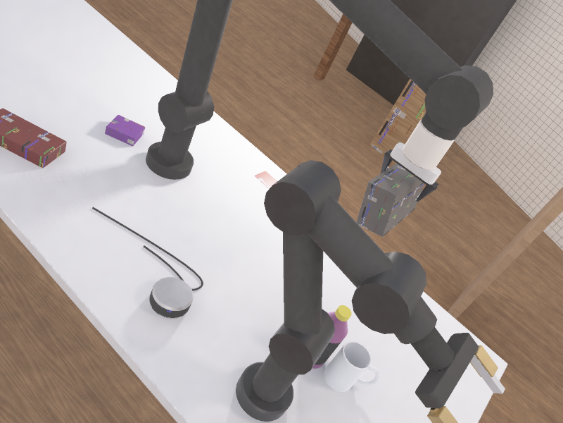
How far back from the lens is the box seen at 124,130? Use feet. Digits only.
4.6
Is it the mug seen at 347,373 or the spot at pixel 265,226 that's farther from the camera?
spot at pixel 265,226
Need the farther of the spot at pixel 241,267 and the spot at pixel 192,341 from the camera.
spot at pixel 241,267
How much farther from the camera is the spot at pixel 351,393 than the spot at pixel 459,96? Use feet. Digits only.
0.7
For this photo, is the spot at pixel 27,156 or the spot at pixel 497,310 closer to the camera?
spot at pixel 27,156
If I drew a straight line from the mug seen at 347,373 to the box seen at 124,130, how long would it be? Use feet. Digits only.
2.8
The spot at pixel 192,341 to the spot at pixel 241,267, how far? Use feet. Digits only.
0.8
